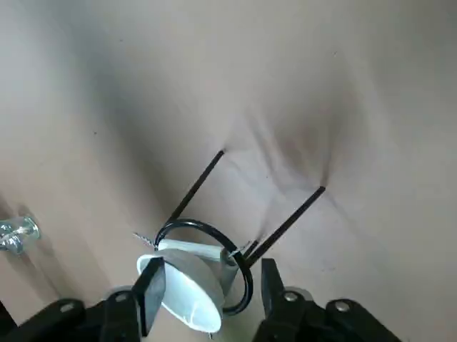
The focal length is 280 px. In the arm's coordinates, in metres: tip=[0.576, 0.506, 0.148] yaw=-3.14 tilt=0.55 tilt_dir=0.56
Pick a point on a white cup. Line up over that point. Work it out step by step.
White cup: pixel (187, 291)
Where the gripper would land: (288, 176)
Gap right in the picture ≈ -0.014 m
Gap up in the picture ≈ -0.016 m
Picture right, in the arm's axes = (cos(yaw), sin(yaw)) = (cos(-3.14), sin(-3.14)) = (-1.000, -0.002)
Picture up, in the arm's axes = (-sin(yaw), cos(yaw)) = (0.002, -1.000)
Move = gap right · picture right + gap up · picture up = -0.014 · (-1.000, -0.002) + (-0.016) · (0.002, -1.000) = (0.014, 0.016) m
New position = tip + move = (0.576, 0.506) + (0.014, 0.016) = (0.590, 0.522) m
Length of the move = √(0.014² + 0.016²) = 0.021 m
Lined up before the move (within 0.02 m)? 0.021 ≥ 0.02, so no
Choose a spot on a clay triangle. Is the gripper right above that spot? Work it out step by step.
Clay triangle: pixel (188, 248)
Where the gripper would land: (288, 176)
Gap right in the picture ≈ -0.031 m
Gap up in the picture ≈ -0.010 m
Picture right, in the arm's axes = (cos(yaw), sin(yaw)) = (cos(-3.14), sin(-3.14)) = (-1.000, -0.002)
Picture up, in the arm's axes = (-sin(yaw), cos(yaw)) = (0.002, -1.000)
Move = gap right · picture right + gap up · picture up = -0.031 · (-1.000, -0.002) + (-0.010) · (0.002, -1.000) = (0.031, 0.010) m
New position = tip + move = (0.576, 0.506) + (0.031, 0.010) = (0.607, 0.516) m
Length of the move = √(0.031² + 0.010²) = 0.033 m
Lined up (within 0.02 m)? 0.033 ≥ 0.02, so no
